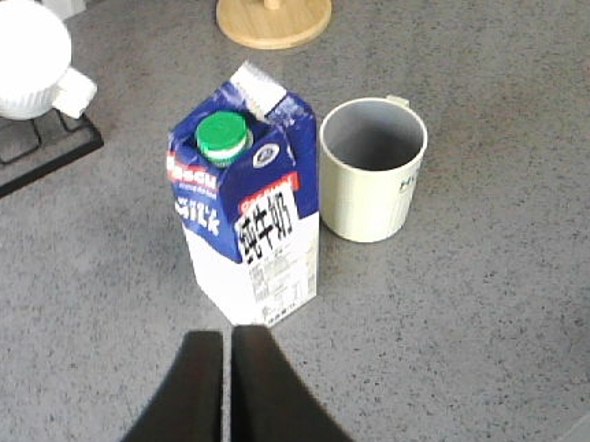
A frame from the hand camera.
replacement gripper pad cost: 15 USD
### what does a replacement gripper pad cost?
A replacement gripper pad costs 15 USD.

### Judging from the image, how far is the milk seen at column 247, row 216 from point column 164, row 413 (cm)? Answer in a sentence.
It's about 34.2 centimeters.

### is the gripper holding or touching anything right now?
No, the gripper isn't holding or touching anything.

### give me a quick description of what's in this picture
A blue and white milk carton with a green cap stands next to an off-white mug on a speckled grey countertop, with a round wooden base and a white object on a dark rack behind, and dark gripper fingers at the bottom edge.

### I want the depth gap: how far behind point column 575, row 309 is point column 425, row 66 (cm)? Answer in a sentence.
Point column 425, row 66 sits 17.6 centimeters further back.

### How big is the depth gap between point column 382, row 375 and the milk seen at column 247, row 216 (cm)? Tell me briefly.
9.5 centimeters.

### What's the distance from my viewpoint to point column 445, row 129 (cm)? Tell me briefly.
About 66.6 centimeters.

